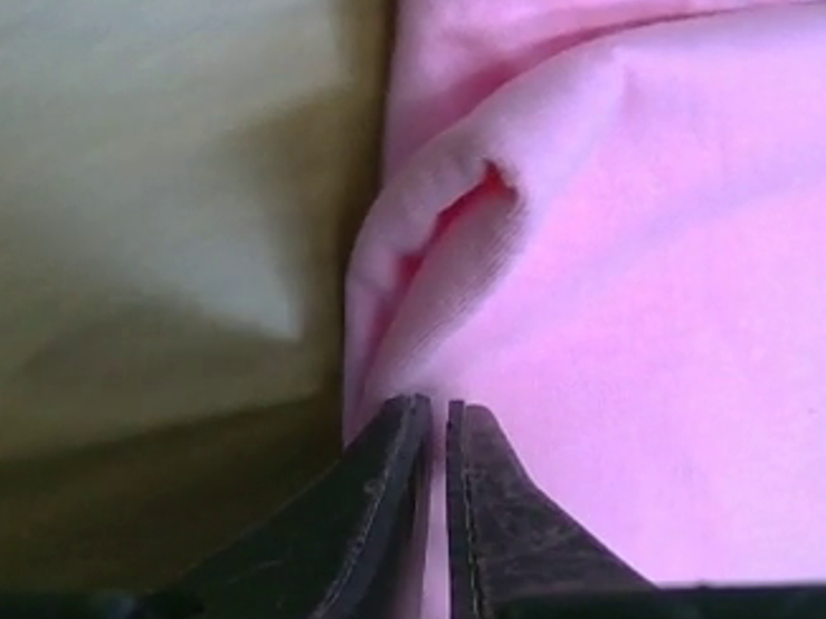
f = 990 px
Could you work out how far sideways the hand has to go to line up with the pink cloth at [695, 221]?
right: 4.6cm
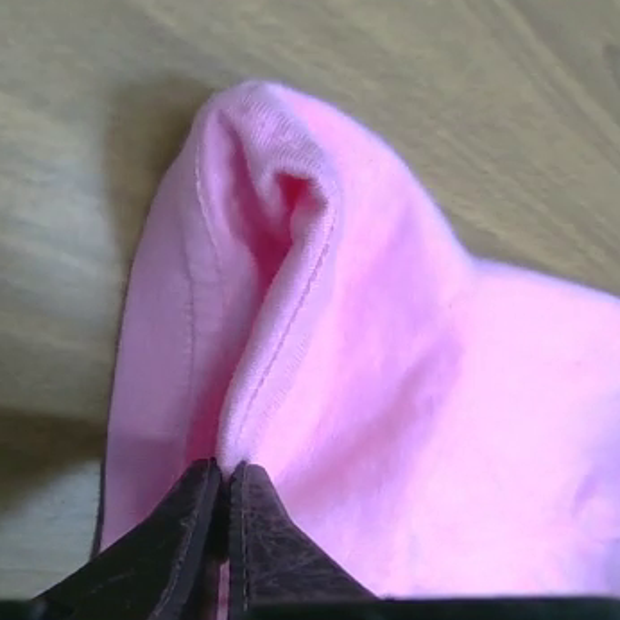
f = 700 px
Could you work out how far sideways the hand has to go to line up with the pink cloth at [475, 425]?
right: 7.7cm
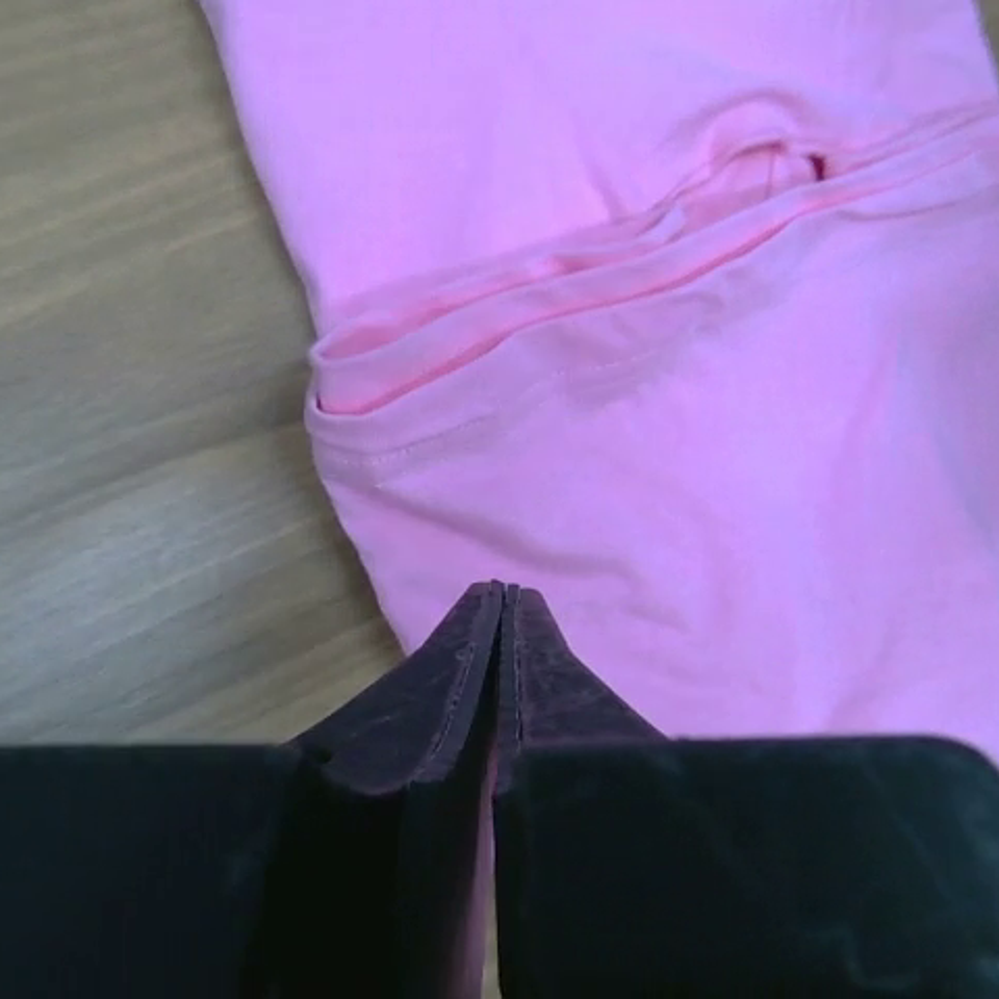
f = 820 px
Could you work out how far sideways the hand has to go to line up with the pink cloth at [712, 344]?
right: 5.6cm
